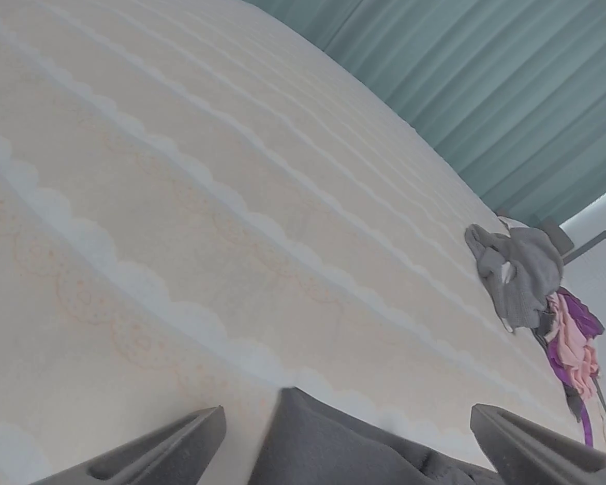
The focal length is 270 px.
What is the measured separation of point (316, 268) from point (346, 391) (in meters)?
0.073

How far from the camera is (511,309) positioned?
0.287m

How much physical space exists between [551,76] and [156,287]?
1.710 m

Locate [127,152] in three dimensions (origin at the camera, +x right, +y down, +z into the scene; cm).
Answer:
(-10.0, -5.2, 13.9)

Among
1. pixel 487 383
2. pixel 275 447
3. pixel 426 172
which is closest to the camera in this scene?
pixel 275 447

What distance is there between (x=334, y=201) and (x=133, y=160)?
149mm

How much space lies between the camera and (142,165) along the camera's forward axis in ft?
0.458

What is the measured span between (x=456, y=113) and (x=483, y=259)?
3.925ft

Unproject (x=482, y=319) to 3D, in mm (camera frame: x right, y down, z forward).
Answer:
(204, 85, 256)

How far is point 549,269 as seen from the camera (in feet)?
1.055

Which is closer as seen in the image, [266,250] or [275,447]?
[275,447]

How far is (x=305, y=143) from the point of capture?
0.884 feet

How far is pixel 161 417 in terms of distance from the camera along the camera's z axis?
0.075 meters

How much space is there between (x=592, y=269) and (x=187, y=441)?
1.596 metres

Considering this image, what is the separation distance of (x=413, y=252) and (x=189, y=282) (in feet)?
0.691

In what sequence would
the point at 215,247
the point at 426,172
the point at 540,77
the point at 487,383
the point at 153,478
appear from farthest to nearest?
the point at 540,77
the point at 426,172
the point at 487,383
the point at 215,247
the point at 153,478

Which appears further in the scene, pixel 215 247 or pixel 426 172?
pixel 426 172

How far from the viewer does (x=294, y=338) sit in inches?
4.83

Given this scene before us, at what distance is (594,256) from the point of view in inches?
33.38

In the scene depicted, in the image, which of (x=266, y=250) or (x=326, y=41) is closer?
(x=266, y=250)

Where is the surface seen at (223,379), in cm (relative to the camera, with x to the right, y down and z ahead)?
(-3.2, 5.1, 9.5)

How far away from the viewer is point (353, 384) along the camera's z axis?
0.120 metres

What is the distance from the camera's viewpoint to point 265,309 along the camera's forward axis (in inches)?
4.93
